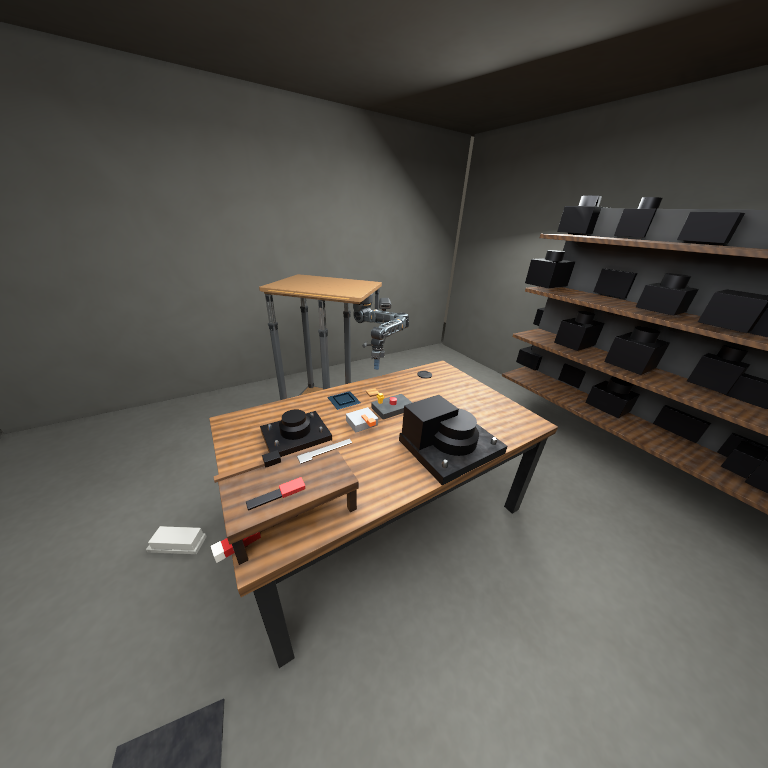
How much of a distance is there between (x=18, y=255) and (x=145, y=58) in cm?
162.6

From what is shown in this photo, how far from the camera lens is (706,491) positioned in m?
2.272

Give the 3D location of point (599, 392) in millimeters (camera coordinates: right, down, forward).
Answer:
(1676, 66, 2299)

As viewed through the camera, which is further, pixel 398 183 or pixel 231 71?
pixel 398 183

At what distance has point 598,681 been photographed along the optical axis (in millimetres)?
1295

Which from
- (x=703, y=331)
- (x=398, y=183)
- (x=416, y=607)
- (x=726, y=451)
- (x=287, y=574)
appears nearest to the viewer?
(x=287, y=574)

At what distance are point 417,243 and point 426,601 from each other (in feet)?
11.928

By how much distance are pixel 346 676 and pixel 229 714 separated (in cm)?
46.2

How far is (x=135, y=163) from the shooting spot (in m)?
2.194

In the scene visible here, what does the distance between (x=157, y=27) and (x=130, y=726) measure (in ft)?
11.078

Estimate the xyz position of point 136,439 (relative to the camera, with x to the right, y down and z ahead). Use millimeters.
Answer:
(-2090, 469, 2497)

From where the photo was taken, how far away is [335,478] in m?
1.093

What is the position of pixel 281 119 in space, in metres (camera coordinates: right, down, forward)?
(-0.872, -2.249, 2.514)

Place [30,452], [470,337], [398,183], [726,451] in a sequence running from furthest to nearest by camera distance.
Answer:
[470,337] > [398,183] > [30,452] > [726,451]

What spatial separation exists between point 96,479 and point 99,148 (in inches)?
92.09

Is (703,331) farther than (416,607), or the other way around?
(703,331)

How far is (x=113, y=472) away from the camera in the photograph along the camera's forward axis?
7.157 feet

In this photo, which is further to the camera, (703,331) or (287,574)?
(703,331)

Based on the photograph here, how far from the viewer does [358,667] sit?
1.301m

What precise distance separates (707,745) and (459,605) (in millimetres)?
980

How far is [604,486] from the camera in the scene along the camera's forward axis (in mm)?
2271

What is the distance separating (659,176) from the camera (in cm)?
221.5

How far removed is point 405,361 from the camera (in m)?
4.081
